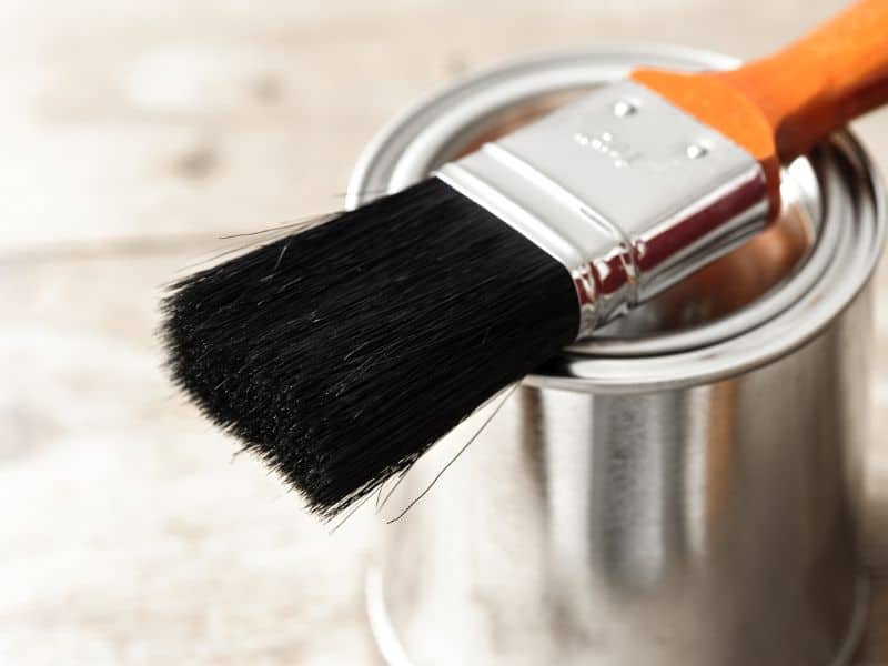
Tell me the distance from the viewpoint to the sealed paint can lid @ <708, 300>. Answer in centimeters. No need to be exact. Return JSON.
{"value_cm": 45}
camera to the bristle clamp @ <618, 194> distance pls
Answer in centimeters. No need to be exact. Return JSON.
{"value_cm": 40}
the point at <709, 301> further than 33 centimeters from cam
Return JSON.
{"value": true}
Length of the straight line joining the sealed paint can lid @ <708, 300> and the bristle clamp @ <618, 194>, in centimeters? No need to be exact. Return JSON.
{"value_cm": 6}
